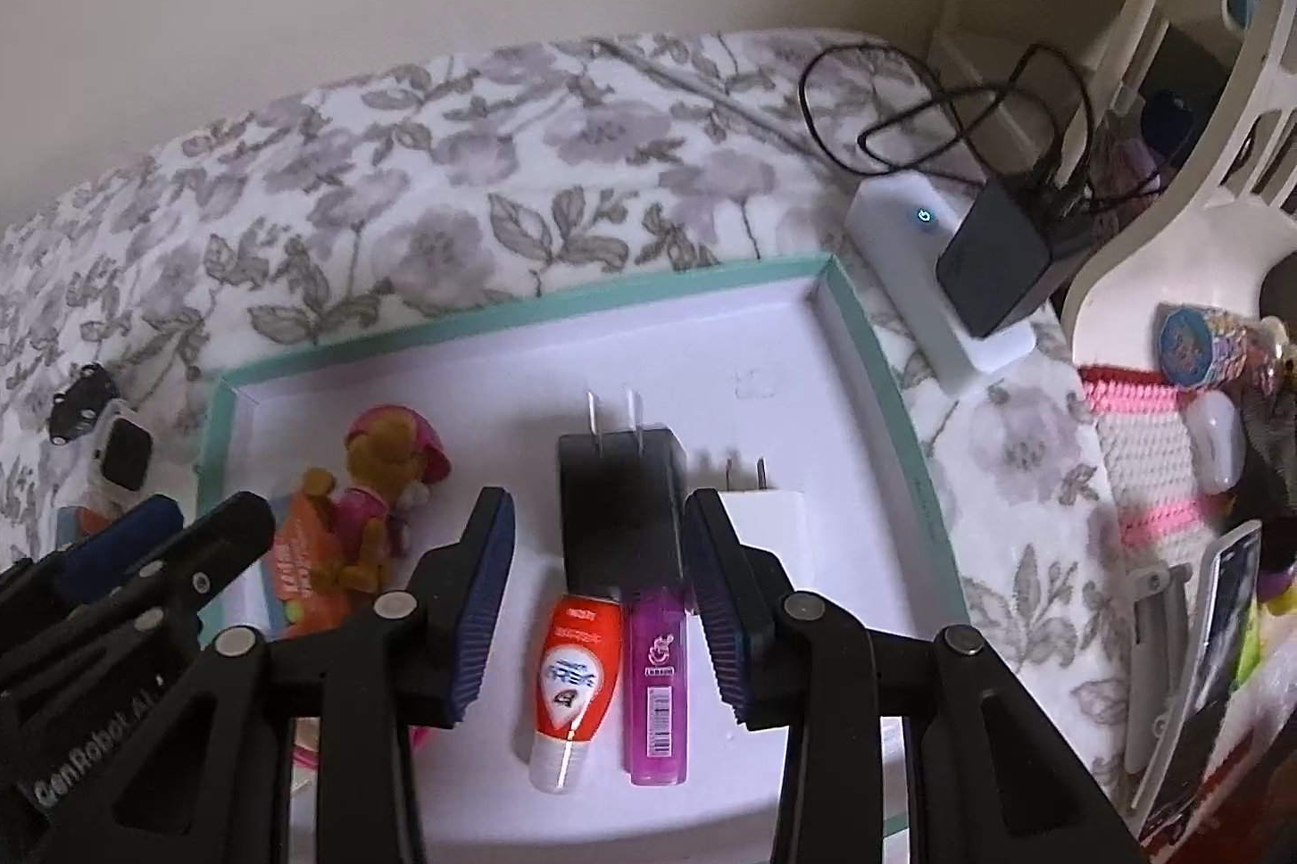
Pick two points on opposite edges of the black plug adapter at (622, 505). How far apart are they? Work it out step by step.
Real size ≈ 5.7 cm
Opposite edges: (619, 431), (628, 601)
Size in pixels = √((628 - 619)² + (601 - 431)²) = 170 px
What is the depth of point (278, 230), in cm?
29.9
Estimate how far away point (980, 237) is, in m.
0.172
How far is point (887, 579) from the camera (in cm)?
17.8
